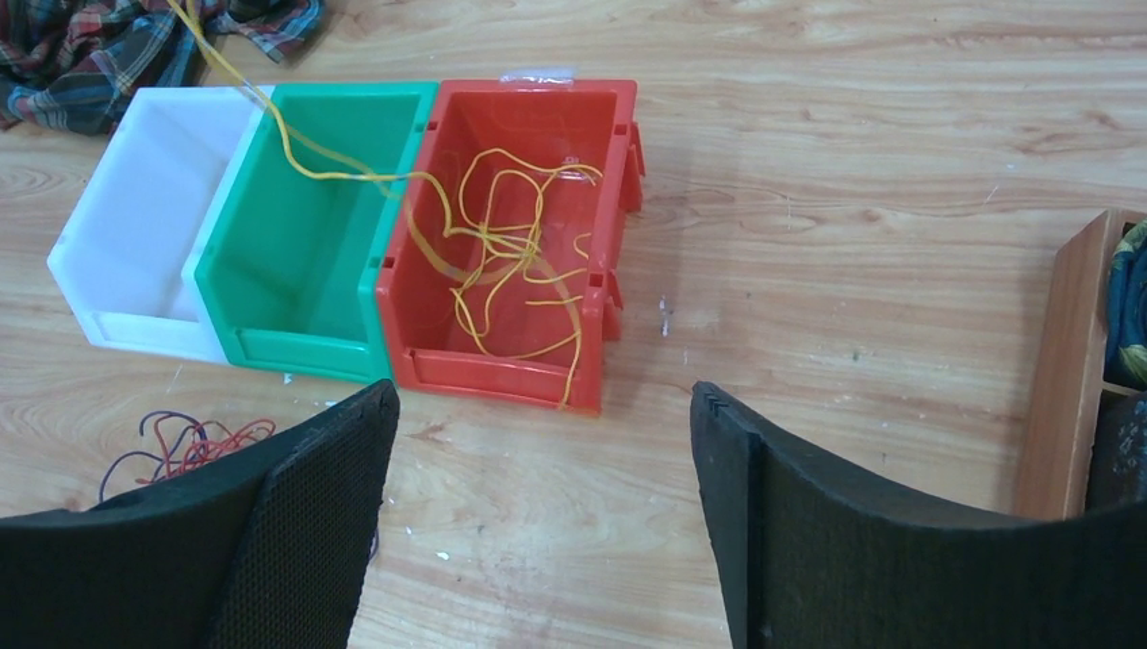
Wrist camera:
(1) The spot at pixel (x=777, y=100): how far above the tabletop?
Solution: ~0.0 inches
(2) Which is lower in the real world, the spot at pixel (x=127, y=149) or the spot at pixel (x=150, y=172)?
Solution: The spot at pixel (x=150, y=172)
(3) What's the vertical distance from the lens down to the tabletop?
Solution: ~12.9 inches
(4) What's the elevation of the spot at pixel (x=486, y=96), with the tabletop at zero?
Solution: ~3.0 inches
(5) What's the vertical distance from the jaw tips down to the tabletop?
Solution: ~7.4 inches
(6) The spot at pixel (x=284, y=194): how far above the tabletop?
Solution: ~1.9 inches
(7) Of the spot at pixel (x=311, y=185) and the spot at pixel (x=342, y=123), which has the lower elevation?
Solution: The spot at pixel (x=311, y=185)
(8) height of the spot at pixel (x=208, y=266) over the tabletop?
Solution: ~3.1 inches
